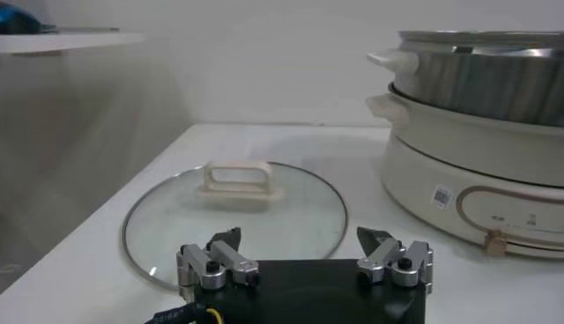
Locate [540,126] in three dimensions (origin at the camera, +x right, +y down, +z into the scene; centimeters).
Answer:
(21.8, -3.3, 24.4)

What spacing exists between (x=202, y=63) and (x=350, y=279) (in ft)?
2.10

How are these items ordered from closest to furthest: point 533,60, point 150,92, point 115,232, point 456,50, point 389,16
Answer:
point 533,60 < point 456,50 < point 115,232 < point 389,16 < point 150,92

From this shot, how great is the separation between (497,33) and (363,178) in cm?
27.1

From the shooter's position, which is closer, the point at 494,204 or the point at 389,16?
the point at 494,204

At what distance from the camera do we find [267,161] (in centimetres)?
53.2

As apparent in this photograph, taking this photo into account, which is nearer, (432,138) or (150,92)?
(432,138)

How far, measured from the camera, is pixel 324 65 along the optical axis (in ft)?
2.16

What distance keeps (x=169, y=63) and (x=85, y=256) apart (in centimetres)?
50.0

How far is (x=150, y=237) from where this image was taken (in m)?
0.34

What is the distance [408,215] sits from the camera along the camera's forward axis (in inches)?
15.08

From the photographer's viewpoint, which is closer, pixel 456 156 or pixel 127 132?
pixel 456 156

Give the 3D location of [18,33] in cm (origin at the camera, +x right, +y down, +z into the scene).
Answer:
(-33.7, -16.6, 36.3)

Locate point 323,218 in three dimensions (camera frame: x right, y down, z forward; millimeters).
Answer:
(50, 70, 374)

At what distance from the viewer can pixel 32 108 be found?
735 mm

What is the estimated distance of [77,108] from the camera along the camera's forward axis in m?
0.73

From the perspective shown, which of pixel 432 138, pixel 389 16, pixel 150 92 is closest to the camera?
pixel 432 138

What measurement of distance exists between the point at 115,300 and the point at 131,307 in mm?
19

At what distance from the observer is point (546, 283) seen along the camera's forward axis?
283mm

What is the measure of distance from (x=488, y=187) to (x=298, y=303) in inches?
9.98

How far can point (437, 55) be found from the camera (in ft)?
0.95

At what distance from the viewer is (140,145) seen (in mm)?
768

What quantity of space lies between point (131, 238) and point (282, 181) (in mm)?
221
